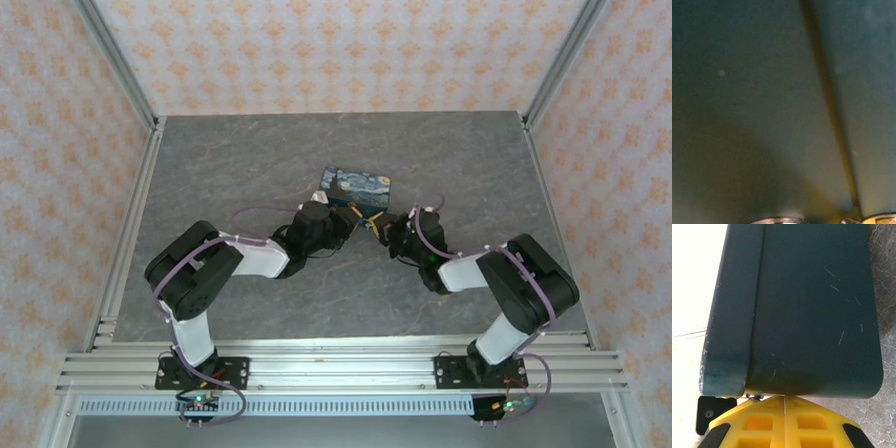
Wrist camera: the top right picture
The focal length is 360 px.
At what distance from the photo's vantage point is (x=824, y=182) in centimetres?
6.4

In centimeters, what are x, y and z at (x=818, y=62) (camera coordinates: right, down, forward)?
(0.4, -0.6, 4.4)

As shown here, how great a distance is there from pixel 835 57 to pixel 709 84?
0.052 feet

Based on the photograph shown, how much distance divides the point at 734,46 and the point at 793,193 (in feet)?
0.116

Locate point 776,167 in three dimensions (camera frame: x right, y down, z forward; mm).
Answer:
(-1, 9, 60)

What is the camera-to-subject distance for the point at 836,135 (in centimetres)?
5.4

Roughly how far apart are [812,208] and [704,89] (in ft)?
0.124

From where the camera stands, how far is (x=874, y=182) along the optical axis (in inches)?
2.56

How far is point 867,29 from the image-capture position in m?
0.041

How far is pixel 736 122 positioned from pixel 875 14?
0.076 ft

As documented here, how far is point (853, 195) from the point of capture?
6.9 centimetres

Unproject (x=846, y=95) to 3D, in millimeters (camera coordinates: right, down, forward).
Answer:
(8, -2, 48)

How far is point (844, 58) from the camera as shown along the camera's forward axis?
0.044m

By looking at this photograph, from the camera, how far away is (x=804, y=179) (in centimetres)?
6.4

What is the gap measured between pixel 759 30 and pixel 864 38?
12mm

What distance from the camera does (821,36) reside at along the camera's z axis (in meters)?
0.041

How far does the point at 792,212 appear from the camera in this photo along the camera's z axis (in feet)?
0.242
